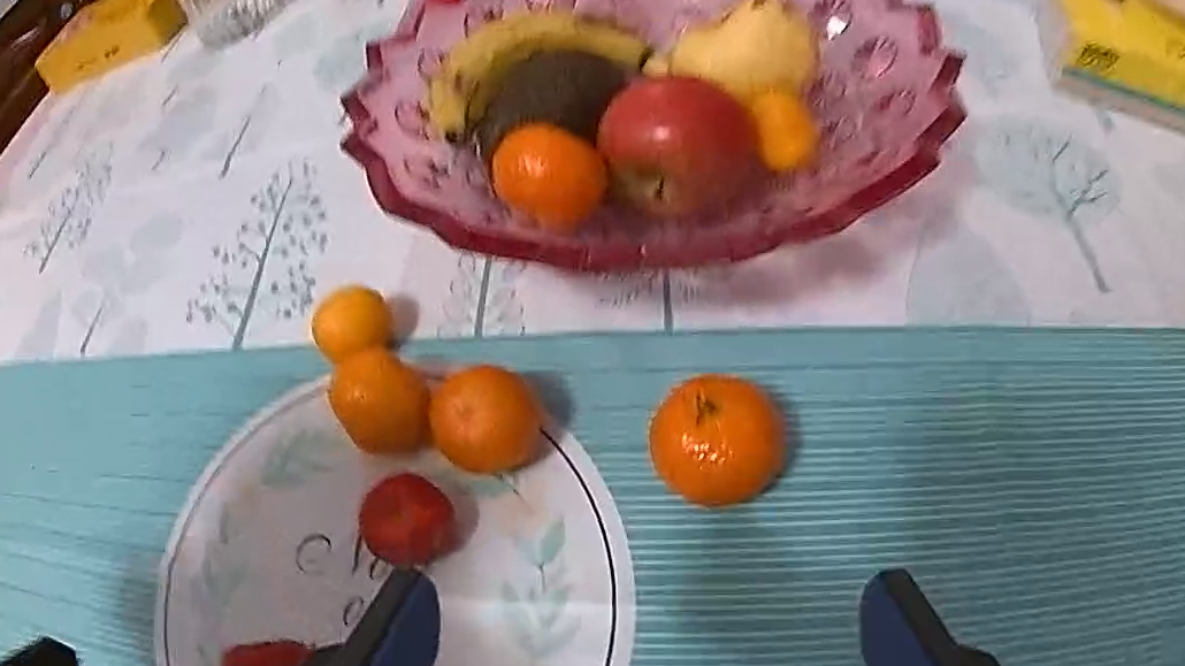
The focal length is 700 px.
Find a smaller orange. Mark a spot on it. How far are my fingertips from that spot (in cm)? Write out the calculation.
Where the fingertips would meet: at (654, 585), depth ≈ 12.9 cm
Smaller orange: at (547, 173), depth ≈ 25.6 cm
Ahead = object depth - fingertip depth = 25.6 - 12.9 = 12.7 cm
Right of the fingertips ≈ -4.0 cm
Down from the fingertips ≈ -11.9 cm
Straight-line distance = √(ahead² + right² + down²) = √(12.7² + (-4.0)² + (-11.9)²) = 17.9 cm
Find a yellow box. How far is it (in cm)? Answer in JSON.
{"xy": [1122, 48], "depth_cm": 31.1}
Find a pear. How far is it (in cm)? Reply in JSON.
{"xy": [758, 48], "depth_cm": 28.5}
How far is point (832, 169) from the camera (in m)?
0.286
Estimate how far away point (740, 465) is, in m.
0.223
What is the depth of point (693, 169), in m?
0.265
